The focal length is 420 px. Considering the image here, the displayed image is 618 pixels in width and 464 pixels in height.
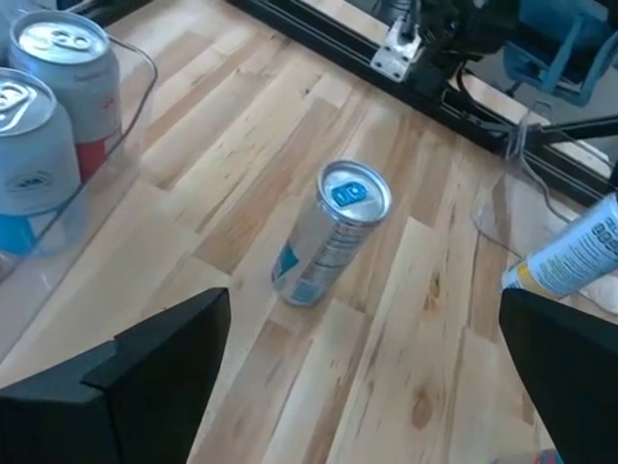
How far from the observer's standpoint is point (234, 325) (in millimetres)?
340

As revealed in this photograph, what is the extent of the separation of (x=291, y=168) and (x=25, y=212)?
9.92 inches

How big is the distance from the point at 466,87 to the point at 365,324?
1.560ft

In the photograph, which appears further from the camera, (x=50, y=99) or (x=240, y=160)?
(x=240, y=160)

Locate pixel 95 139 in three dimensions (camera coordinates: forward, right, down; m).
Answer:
(0.319, -0.158, -0.068)

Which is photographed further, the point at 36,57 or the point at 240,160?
the point at 240,160

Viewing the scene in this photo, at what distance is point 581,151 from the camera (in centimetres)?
66.1

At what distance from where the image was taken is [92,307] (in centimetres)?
31.6

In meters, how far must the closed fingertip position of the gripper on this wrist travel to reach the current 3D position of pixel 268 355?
0.245

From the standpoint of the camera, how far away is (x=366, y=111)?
55.7 cm

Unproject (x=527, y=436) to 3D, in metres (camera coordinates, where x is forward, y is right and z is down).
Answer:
(0.363, 0.198, 0.185)

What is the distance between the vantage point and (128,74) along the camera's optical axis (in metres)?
0.459

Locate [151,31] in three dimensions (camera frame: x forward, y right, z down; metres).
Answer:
(0.508, -0.187, -0.239)

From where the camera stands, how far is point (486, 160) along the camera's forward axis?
586mm

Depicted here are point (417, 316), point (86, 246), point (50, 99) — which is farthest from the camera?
point (417, 316)

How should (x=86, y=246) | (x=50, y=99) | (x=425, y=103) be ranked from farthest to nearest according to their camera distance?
(x=425, y=103), (x=86, y=246), (x=50, y=99)

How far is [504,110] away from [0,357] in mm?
702

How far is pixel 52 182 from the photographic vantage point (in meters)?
0.265

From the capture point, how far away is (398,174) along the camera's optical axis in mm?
508

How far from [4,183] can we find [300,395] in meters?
0.241

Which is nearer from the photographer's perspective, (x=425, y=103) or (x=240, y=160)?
(x=240, y=160)

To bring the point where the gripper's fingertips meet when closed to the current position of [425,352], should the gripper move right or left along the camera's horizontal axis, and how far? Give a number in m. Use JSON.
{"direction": "right", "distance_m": 0.092}

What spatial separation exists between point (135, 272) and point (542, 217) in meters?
0.509

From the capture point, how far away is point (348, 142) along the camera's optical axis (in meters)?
0.510

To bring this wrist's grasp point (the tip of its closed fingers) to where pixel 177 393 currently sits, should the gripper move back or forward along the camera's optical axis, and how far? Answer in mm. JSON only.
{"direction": "back", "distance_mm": 30}

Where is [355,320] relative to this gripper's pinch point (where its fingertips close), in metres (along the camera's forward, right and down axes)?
(0.268, 0.027, 0.060)

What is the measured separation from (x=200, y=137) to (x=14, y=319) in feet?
0.761
